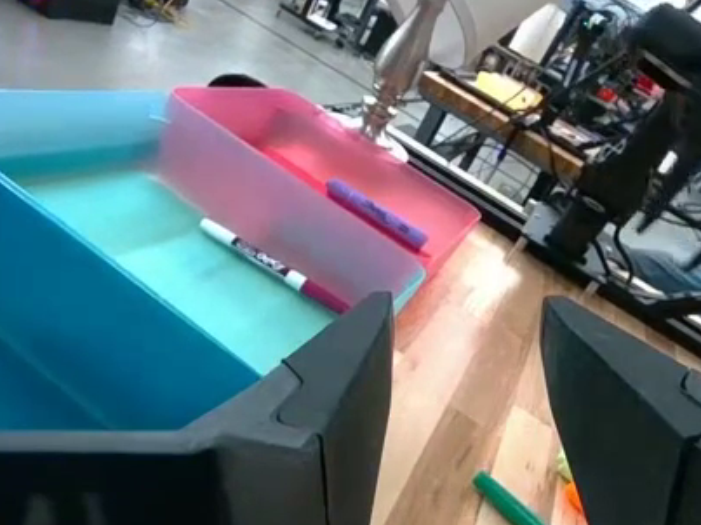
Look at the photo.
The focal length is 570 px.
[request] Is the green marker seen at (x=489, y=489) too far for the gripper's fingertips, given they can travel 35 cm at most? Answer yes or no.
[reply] no
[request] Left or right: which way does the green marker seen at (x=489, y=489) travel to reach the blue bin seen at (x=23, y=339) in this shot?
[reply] left
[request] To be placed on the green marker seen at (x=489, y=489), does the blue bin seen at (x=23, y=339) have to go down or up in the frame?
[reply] down
